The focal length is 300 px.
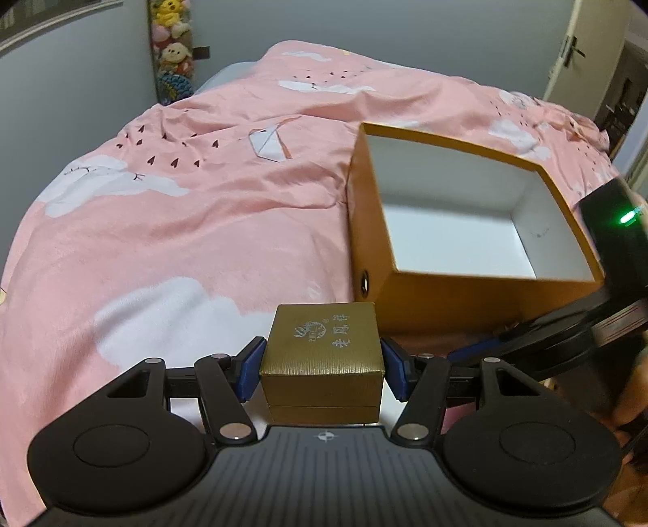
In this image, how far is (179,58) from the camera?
4.448 ft

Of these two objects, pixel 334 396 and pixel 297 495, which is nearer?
pixel 297 495

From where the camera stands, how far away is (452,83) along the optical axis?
0.595 meters

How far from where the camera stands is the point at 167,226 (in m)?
0.255

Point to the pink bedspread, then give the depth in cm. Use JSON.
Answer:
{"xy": [182, 227], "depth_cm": 26.6}

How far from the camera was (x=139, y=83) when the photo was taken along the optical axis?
4.347ft

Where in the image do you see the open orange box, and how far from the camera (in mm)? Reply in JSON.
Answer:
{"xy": [478, 300], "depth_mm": 258}

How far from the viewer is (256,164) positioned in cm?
38.4

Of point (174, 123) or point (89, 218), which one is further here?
point (174, 123)

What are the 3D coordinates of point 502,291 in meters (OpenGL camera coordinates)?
(0.164, -0.019, -0.246)

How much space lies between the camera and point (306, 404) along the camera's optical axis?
128mm

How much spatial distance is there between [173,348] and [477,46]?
217.4 centimetres

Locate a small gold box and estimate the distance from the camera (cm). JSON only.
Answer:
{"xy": [322, 356], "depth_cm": 12.8}

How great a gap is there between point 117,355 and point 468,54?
85.84 inches

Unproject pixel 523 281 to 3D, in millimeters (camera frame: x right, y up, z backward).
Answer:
(179, -10, -231)

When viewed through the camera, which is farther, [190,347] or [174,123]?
[174,123]

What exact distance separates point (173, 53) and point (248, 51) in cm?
49.7

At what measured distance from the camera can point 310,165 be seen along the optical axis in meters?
0.379

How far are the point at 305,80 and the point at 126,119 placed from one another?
134.0 cm

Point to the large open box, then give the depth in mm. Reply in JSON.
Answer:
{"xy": [454, 292], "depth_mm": 242}

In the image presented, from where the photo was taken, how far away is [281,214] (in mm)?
315
